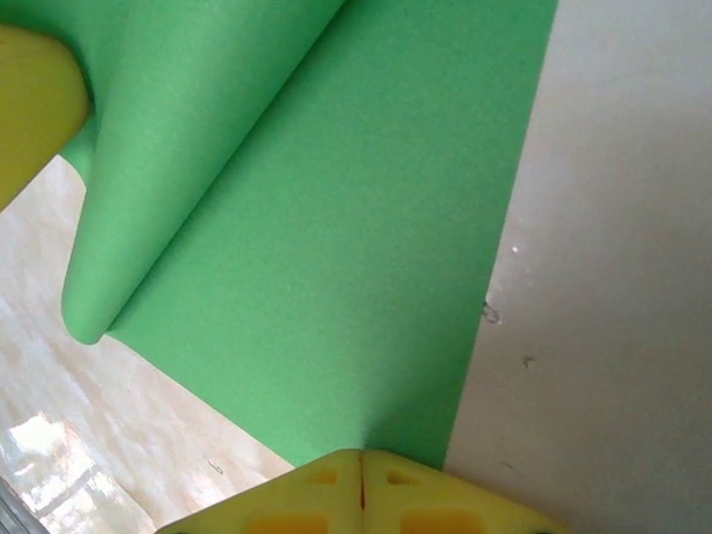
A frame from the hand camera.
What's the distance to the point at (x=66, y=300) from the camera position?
Approximately 12.3 centimetres.
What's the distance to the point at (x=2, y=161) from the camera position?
Approximately 8.6 centimetres.
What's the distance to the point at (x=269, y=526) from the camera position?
Approximately 7.0 centimetres.
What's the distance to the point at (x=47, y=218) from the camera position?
Approximately 14.3 centimetres.
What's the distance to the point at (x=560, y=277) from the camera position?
Approximately 6.3 centimetres.
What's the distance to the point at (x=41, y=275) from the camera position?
Approximately 15.7 centimetres.
